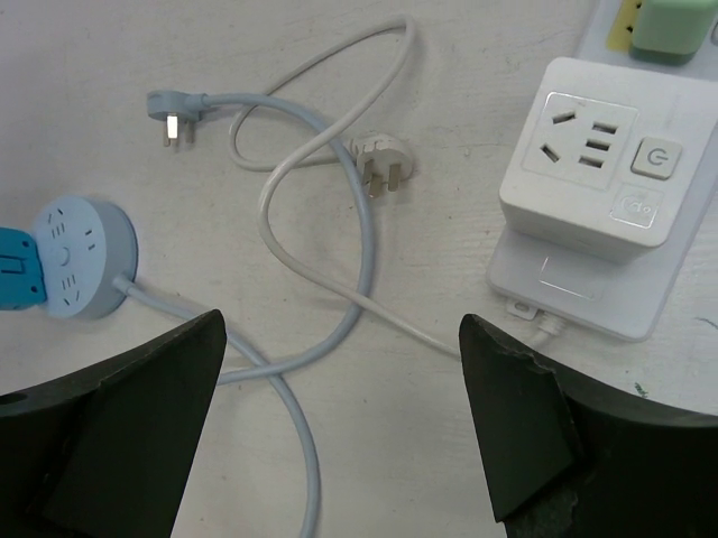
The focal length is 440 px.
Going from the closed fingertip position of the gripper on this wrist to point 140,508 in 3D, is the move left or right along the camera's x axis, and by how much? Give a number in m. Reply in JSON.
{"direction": "left", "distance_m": 0.042}

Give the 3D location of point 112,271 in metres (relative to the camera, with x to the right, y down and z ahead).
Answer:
(-0.193, -0.003, 0.342)

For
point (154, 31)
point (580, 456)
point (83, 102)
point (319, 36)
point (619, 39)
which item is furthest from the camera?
point (83, 102)

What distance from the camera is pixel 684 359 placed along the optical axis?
0.702 ft

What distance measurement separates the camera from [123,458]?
3.48 inches

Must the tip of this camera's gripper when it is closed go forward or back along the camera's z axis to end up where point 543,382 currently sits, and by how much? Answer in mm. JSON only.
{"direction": "back", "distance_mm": 61}

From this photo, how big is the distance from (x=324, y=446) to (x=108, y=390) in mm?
222

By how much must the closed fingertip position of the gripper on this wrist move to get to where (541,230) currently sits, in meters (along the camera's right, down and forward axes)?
(0.085, -0.036, 0.039)

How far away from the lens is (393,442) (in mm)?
268

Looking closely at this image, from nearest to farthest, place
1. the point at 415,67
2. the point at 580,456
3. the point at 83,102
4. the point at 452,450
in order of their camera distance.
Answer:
the point at 580,456 < the point at 452,450 < the point at 415,67 < the point at 83,102

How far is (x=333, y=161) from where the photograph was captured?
0.970ft

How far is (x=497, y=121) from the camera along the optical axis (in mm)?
256

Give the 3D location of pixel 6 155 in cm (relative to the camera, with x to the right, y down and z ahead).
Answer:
(-35.8, -12.2, 44.0)

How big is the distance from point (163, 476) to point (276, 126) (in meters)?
0.262

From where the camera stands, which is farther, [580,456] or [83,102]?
[83,102]

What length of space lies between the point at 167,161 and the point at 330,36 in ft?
0.533

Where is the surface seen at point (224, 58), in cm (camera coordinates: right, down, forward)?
(-10.4, -16.8, 33.8)

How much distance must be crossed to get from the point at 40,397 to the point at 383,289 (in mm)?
212

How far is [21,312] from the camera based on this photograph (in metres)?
0.415

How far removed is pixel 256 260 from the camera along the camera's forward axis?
315 millimetres

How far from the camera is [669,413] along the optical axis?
7.1 cm

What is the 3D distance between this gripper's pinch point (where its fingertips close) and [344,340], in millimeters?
137

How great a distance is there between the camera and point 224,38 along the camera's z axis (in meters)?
0.339

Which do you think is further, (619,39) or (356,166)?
(356,166)

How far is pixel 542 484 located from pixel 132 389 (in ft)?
0.279

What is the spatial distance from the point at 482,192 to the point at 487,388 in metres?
0.163

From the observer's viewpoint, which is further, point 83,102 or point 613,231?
point 83,102
